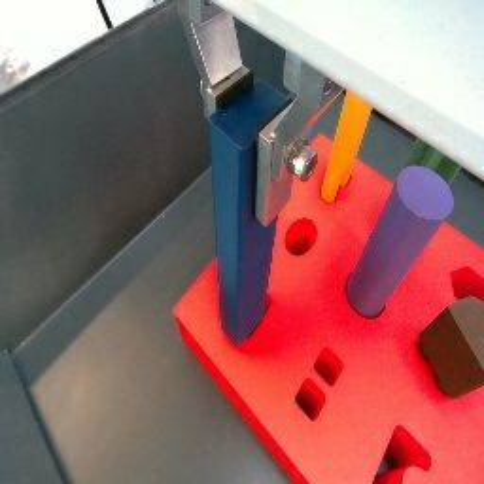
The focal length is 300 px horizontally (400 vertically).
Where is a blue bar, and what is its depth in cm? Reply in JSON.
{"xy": [244, 246], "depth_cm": 15.6}
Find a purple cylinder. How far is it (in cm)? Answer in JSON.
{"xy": [418, 201], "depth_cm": 17.2}
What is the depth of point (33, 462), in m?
0.231
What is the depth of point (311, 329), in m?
0.243
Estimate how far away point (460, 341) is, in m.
0.192
